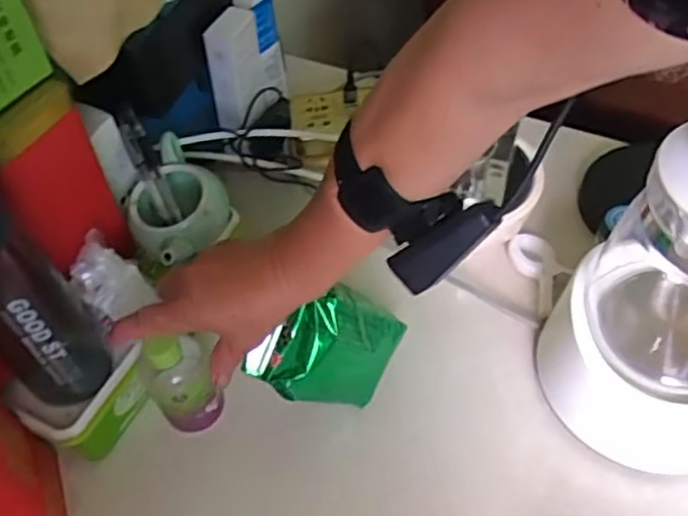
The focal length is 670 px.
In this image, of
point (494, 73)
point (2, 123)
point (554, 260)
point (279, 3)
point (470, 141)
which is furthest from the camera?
point (279, 3)

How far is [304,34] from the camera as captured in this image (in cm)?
106.9

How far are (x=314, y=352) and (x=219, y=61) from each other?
32.2 cm

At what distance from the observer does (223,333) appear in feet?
1.520

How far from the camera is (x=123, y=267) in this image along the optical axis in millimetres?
520

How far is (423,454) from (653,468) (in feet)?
0.571

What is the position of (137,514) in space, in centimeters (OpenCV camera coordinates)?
(-16.9, 21.0, 54.1)

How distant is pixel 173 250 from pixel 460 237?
0.271m

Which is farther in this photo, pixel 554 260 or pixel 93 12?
pixel 554 260

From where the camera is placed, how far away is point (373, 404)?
1.834ft

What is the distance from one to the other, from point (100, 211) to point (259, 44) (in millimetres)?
264

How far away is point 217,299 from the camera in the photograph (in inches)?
17.79

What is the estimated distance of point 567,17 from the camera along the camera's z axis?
0.925ft

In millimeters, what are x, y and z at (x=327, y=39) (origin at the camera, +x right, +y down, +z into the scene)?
(-28, -360, 1103)

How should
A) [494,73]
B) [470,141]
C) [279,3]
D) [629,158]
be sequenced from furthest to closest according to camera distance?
[279,3]
[629,158]
[470,141]
[494,73]

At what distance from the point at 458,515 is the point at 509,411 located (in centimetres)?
9.6

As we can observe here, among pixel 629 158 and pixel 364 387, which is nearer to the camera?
pixel 364 387

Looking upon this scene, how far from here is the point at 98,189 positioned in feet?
1.857

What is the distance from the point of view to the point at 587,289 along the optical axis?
0.508 m

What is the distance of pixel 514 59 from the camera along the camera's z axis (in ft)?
0.988

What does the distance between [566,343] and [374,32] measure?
0.773 meters

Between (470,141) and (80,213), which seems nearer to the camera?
(470,141)

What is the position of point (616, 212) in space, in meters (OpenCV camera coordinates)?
(0.240, -0.040, 0.589)
